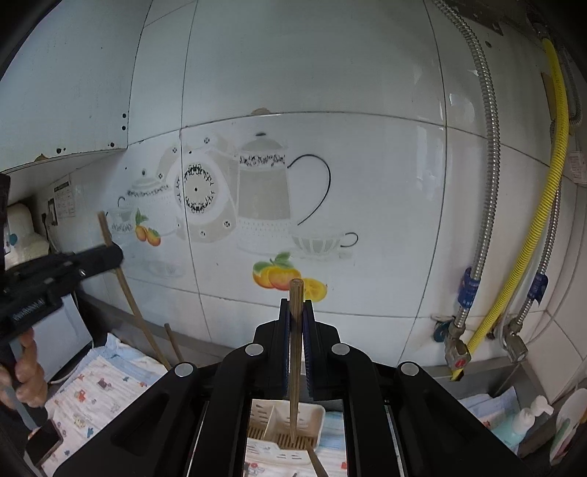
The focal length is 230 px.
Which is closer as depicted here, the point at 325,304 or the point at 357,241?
the point at 357,241

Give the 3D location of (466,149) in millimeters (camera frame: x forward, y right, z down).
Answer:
(185, 202, -117)

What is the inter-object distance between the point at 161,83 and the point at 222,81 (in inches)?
4.47

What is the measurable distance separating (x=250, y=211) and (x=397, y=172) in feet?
0.583

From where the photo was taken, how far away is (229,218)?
0.915 feet

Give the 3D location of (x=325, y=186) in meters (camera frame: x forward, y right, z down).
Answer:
(0.241, 0.036, -0.070)

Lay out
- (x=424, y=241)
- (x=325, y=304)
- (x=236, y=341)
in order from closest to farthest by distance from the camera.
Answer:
(x=424, y=241) < (x=325, y=304) < (x=236, y=341)

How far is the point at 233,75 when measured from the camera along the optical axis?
0.687 ft

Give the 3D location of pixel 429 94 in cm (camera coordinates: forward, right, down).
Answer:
(17.4, 15.3, -17.4)

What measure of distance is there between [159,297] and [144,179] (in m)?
0.219

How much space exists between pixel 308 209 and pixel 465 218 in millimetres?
196

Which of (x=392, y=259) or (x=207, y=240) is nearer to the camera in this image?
(x=392, y=259)

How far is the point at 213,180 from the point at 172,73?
190 millimetres

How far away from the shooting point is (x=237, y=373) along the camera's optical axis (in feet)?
0.204

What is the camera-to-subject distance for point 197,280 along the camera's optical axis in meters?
0.329

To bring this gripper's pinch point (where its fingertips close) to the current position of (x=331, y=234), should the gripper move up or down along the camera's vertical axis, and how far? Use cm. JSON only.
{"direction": "up", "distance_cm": 5.4}

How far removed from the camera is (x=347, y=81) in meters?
0.192

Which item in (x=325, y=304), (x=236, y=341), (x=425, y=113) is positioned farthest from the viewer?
(x=236, y=341)

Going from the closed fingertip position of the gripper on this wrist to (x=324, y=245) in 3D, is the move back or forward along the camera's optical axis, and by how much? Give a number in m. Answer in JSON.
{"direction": "forward", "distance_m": 0.137}

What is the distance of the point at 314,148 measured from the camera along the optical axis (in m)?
0.228

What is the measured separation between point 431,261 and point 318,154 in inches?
7.35

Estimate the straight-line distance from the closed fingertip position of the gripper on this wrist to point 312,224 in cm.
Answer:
14.8

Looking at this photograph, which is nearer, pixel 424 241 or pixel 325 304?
pixel 424 241

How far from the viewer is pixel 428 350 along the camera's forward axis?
290 millimetres

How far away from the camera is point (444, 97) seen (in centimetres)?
17.0

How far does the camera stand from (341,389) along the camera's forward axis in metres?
0.063

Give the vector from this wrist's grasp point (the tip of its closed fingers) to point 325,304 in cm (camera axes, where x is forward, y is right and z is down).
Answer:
(16.6, 4.3, 3.7)
